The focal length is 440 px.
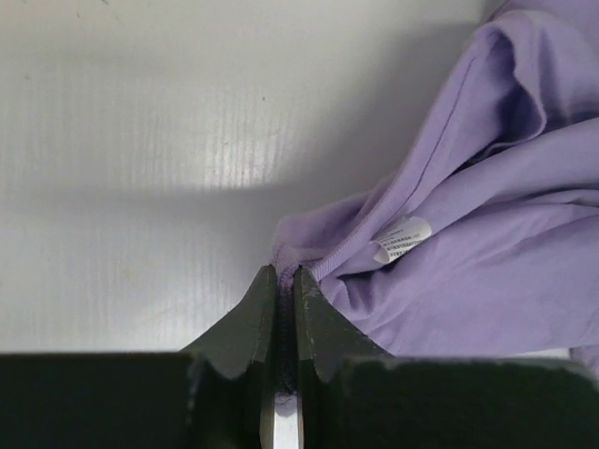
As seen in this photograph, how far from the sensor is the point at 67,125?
205 mm

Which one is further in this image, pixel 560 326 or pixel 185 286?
pixel 560 326

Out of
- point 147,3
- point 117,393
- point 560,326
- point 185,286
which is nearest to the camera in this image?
point 117,393

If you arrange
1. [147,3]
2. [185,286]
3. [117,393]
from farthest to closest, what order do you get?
1. [185,286]
2. [147,3]
3. [117,393]

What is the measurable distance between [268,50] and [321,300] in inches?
6.48

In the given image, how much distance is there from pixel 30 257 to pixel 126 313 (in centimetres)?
5.4

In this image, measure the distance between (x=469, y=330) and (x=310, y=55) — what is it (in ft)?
0.61

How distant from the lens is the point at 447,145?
0.23 metres

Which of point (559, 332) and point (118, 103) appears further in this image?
point (559, 332)

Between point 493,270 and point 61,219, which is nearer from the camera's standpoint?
point 61,219

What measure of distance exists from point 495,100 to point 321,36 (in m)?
0.10

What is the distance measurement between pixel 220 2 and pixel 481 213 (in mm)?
179

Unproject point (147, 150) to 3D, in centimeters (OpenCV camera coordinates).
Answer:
(-7.7, -3.7, 21.8)

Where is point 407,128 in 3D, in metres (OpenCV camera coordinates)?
(0.064, -0.058, 0.262)

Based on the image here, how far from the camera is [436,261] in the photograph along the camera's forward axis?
0.780ft

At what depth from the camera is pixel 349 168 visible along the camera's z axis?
0.26 metres

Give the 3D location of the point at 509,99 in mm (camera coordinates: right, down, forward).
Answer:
(113, -67, 235)

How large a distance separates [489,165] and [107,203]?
0.666 feet

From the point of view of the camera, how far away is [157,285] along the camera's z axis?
23.2 centimetres

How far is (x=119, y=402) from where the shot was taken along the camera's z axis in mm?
31

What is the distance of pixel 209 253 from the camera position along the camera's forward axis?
23.8 cm

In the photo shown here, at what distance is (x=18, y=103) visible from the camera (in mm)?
197

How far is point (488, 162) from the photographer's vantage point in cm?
23.9
